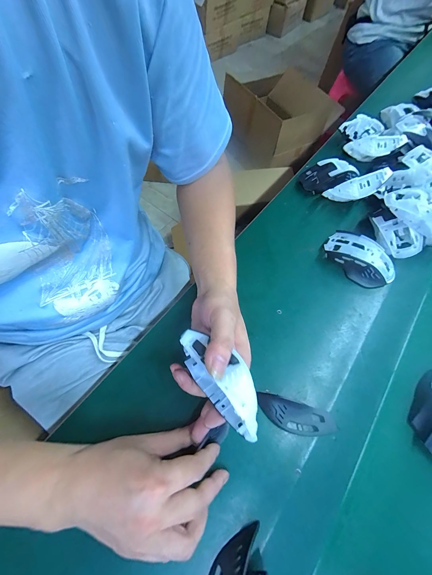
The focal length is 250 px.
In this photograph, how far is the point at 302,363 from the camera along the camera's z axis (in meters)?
0.334

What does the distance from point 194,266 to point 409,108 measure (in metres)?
0.650

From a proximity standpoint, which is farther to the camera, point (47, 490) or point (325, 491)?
point (325, 491)

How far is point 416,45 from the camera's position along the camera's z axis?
3.556 feet

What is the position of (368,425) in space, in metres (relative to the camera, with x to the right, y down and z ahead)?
(0.190, 0.172, 0.305)

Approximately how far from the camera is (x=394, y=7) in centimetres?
110.9

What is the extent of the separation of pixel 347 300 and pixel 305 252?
0.104 meters

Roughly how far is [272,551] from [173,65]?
1.569 ft

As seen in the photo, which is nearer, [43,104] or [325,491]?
[43,104]

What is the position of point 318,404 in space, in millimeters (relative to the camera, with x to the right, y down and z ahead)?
(129, 147, 309)

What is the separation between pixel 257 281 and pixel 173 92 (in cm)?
26.3

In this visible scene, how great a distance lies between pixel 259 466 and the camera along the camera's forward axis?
0.279 metres

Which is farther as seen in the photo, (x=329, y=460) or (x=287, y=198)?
(x=287, y=198)

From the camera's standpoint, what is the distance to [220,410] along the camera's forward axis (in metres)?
0.249

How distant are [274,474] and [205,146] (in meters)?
0.408

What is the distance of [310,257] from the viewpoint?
420mm

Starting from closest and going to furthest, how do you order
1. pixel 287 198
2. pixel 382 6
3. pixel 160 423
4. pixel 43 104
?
pixel 43 104 → pixel 160 423 → pixel 287 198 → pixel 382 6

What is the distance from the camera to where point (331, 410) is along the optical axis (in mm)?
307

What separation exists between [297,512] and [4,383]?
439 millimetres

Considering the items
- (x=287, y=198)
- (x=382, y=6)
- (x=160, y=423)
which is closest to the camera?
(x=160, y=423)

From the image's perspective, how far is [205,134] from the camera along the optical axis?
1.021ft

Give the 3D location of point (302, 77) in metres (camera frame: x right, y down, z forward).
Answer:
(0.530, -1.293, 1.505)

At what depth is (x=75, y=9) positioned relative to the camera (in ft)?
0.539
